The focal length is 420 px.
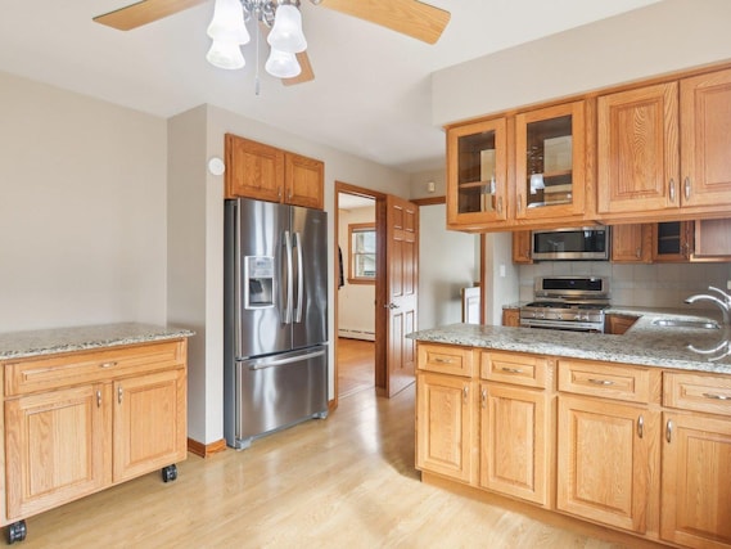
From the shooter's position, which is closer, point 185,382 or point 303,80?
point 303,80

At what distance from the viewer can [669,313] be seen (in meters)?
3.68

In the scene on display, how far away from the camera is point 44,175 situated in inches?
103

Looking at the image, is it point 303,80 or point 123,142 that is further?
point 123,142

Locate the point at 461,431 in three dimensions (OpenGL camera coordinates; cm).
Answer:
(53, -86, -226)

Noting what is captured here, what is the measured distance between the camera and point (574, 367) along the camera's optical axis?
6.31 feet

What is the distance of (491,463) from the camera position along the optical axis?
7.11 ft

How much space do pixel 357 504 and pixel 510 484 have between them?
0.82 metres

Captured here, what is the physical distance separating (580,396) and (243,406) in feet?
7.17

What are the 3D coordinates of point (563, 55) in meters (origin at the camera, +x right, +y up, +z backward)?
(0.98, 1.08, -2.02)

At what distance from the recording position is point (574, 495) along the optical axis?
193 cm

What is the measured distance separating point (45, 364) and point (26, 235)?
94 cm

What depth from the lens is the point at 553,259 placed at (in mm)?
4342

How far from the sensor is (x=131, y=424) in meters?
2.38

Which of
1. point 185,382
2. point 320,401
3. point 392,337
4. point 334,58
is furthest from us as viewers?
point 392,337

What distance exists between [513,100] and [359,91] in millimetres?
981

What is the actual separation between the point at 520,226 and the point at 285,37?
62.1 inches

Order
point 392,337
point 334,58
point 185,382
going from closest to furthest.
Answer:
point 334,58, point 185,382, point 392,337

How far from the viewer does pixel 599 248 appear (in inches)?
159

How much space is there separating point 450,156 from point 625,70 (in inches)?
36.8

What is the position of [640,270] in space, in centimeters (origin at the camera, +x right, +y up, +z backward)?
(276, 4, -408)

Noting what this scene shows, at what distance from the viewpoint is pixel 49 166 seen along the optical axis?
104 inches

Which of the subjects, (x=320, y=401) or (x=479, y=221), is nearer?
(x=479, y=221)
